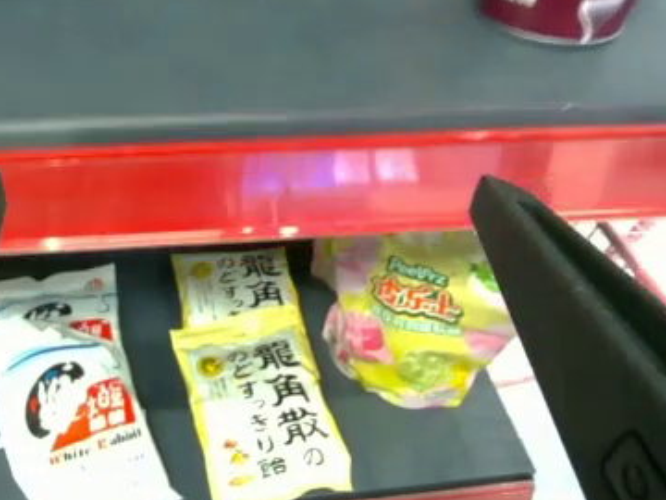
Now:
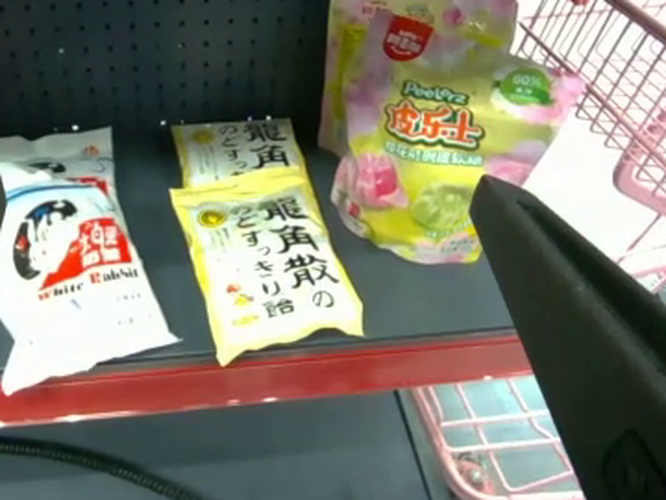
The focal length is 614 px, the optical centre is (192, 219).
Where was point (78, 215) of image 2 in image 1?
[86, 378]
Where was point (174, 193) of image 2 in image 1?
[175, 335]
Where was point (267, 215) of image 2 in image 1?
[262, 364]
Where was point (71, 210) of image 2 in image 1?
[79, 372]
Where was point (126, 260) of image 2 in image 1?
[131, 420]
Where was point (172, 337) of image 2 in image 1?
[174, 495]
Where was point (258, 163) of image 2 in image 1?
[253, 302]
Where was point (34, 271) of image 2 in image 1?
[44, 430]
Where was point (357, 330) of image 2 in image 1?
[347, 487]
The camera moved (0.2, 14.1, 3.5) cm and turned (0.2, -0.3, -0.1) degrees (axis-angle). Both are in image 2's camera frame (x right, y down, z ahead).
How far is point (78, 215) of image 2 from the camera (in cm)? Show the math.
Match in image 1: (86, 378)
Lens distortion: small
With the camera's turn undone = (86, 378) rotated by (-0.2, 0.3, 0.1) degrees = (89, 380)
Disparity in y = 380 - 215 = 165 px
Pixels from centre = 380 - 219 = 161 px
Depth = (focal length * move down - pixels from centre * move ahead) / disparity = (614 * 14.1 - 161 * 3.5) / 165 = (8657.4 - 563.5) / 165 = 8093.9 / 165 = 49.1 cm
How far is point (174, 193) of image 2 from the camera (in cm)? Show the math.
Match in image 1: (175, 335)
Lens distortion: small
With the camera's turn undone = (175, 335) rotated by (-0.2, 0.3, 0.1) degrees = (178, 337)
Disparity in y = 337 - 193 = 144 px
Pixels from centre = 337 - 219 = 118 px
Depth = (focal length * move down - pixels from centre * move ahead) / disparity = (614 * 14.1 - 118 * 3.5) / 144 = (8657.4 - 413) / 144 = 8244.4 / 144 = 57.3 cm
